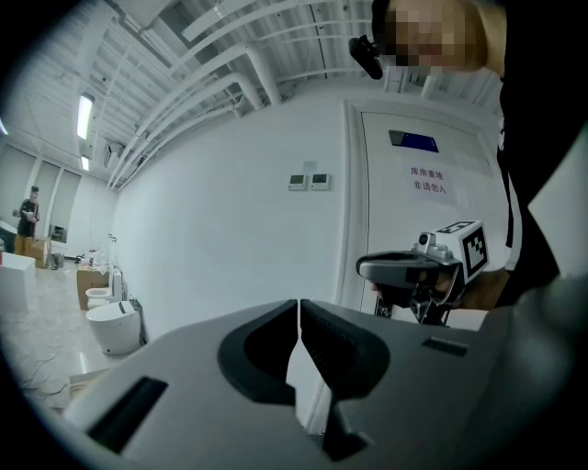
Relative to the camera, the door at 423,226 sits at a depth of 47.6 centimetres.
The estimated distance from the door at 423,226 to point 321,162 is 56.5 centimetres.
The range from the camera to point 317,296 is 54.6 centimetres.
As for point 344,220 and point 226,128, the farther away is point 226,128.
